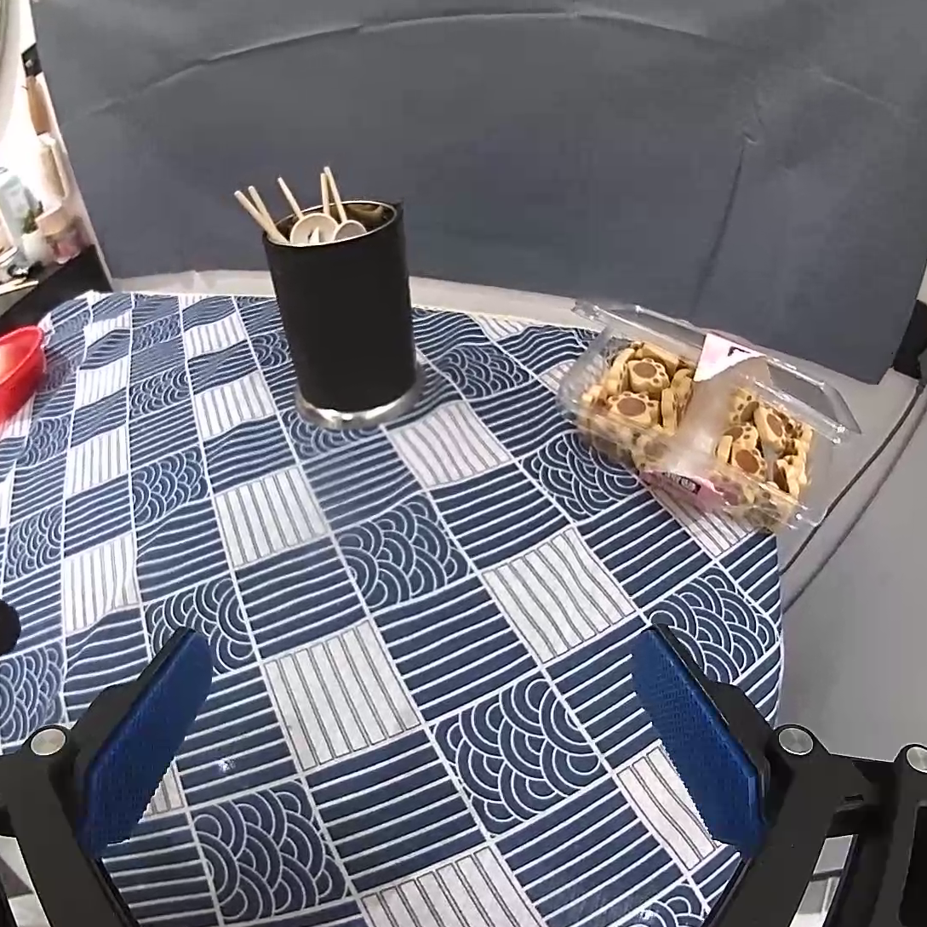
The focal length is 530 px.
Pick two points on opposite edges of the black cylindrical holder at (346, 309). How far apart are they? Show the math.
True size ≈ 9.9 cm
Edge pixels: (282, 321), (410, 308)
Size in pixels = √((410 - 282)² + (321 - 308)²) = 129 px
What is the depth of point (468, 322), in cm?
52.2
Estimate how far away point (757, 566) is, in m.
0.30
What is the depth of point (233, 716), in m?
0.27
